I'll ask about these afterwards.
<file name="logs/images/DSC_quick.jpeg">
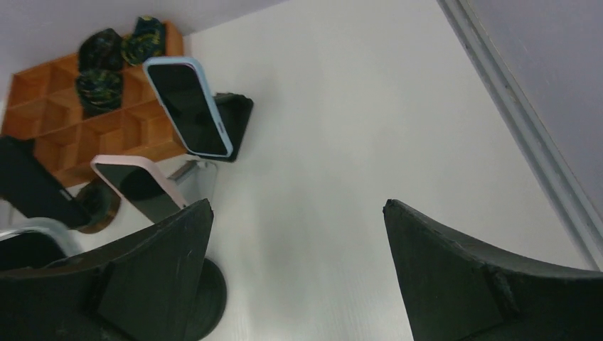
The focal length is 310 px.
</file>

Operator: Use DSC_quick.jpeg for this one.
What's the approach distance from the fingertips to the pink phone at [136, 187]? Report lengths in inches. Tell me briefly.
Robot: Estimated 5.2 in.
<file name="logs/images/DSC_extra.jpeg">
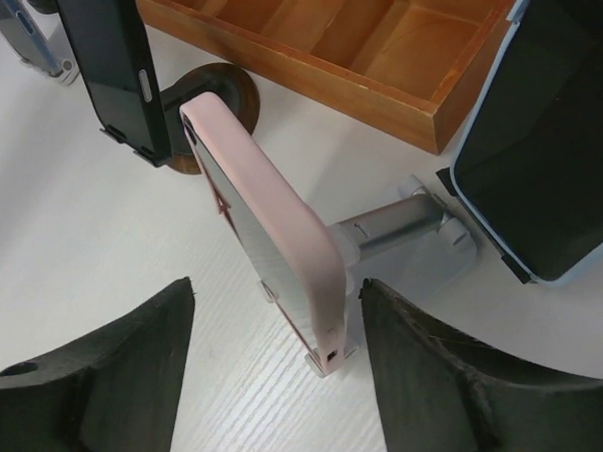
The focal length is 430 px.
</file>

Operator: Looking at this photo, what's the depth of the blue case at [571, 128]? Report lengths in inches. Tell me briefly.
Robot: 5.7 in.
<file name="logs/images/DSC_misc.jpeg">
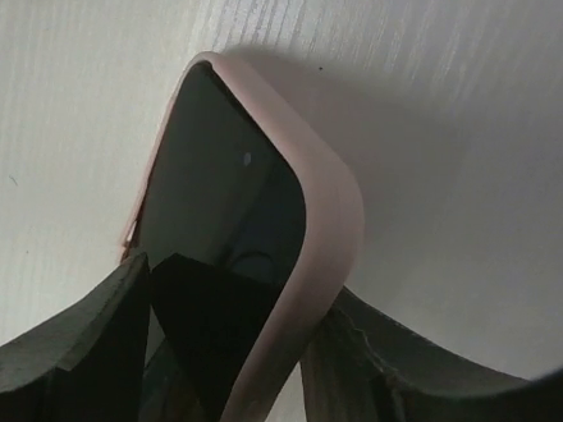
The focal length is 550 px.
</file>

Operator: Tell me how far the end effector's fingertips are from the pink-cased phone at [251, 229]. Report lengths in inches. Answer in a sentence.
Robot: I'd put it at 1.7 in.
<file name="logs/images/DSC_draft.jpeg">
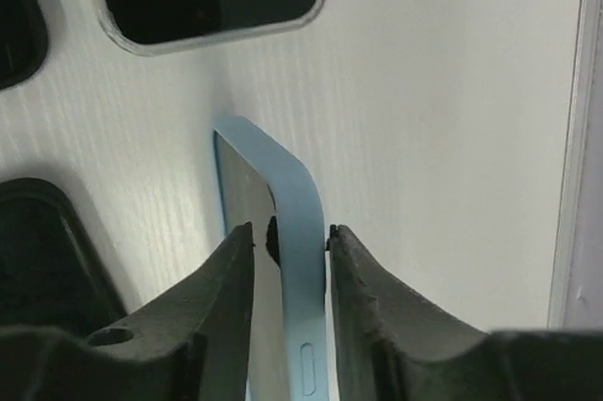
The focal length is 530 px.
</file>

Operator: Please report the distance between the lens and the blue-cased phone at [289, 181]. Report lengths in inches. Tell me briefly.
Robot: About 5.3 in.
